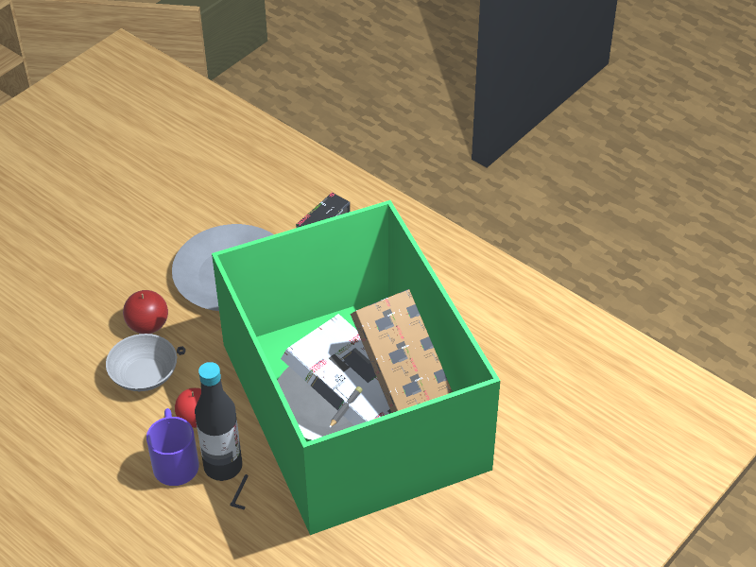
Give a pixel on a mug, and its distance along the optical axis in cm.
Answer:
(172, 450), 228.0 cm

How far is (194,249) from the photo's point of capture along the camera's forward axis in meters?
2.556

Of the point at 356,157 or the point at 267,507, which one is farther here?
the point at 356,157

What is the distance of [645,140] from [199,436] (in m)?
2.090

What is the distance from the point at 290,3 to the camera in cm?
434.1

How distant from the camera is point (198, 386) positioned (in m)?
2.370

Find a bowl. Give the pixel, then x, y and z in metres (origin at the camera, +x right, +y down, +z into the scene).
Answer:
(141, 362), at (-0.387, 0.129, 2.399)

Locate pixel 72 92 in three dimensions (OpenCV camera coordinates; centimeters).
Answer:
(-59.7, -37.3, 286.5)

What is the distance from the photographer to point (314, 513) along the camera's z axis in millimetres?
2142

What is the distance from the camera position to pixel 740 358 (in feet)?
11.201

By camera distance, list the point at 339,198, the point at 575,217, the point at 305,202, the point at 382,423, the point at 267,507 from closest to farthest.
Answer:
the point at 382,423 → the point at 267,507 → the point at 339,198 → the point at 305,202 → the point at 575,217

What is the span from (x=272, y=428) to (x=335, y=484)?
157mm

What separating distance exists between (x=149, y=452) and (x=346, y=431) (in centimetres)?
34.9

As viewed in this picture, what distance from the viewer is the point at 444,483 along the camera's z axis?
7.304 ft

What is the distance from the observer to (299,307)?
2.426 m

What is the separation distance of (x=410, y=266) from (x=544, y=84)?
1.679 m

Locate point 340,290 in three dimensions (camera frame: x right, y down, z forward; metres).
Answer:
(-0.062, 0.012, 2.438)

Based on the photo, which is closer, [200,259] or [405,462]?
[405,462]

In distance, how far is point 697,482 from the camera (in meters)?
2.237
